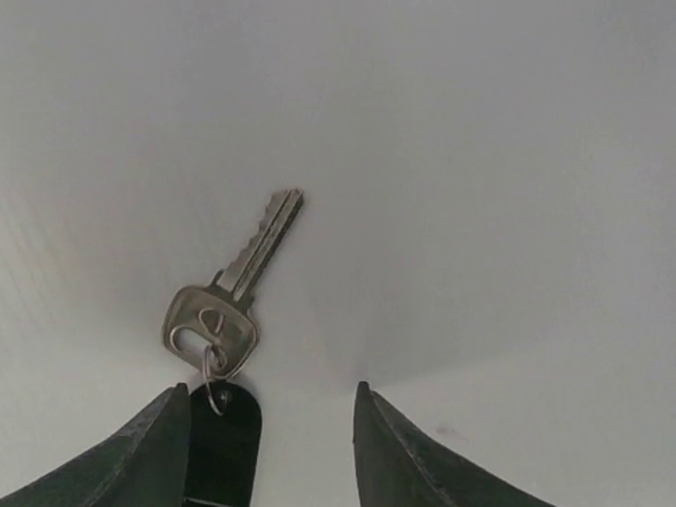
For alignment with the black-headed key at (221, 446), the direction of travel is left.
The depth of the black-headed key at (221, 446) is seven inches.
